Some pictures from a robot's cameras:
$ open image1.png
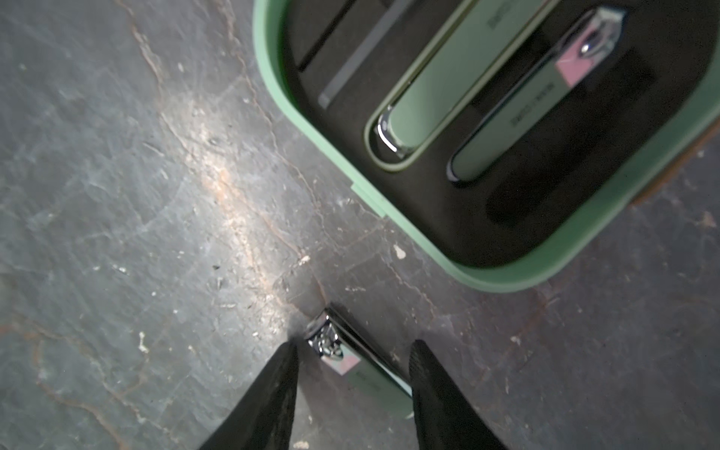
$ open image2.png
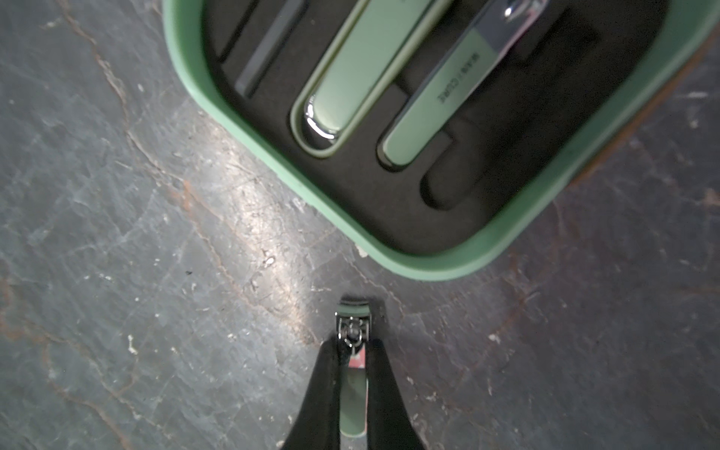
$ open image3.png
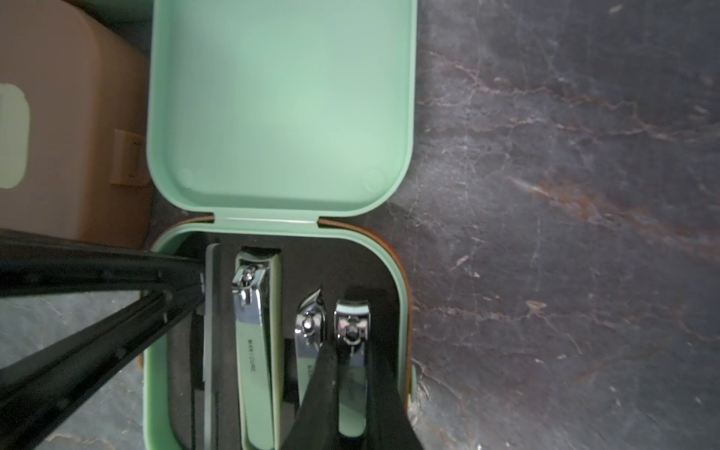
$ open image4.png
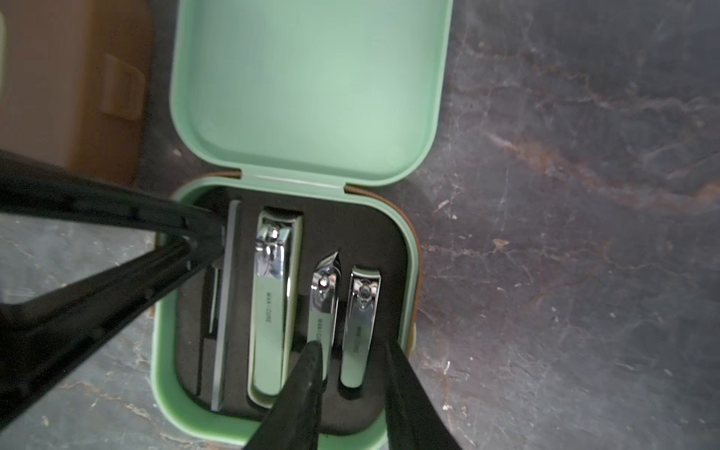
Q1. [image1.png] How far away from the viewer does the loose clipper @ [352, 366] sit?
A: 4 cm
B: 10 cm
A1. B

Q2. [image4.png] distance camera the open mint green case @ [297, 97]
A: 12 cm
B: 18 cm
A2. A

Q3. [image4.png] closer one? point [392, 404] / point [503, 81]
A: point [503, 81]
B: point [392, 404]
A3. B

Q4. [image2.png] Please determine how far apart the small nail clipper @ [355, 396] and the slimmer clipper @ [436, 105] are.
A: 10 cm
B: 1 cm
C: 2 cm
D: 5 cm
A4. A

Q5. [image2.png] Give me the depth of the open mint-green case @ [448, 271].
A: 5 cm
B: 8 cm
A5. B

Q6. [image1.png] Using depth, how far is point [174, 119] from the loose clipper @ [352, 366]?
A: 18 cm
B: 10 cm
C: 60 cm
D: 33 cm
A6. B

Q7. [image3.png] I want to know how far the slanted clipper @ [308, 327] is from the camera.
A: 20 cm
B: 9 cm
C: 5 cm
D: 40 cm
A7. B

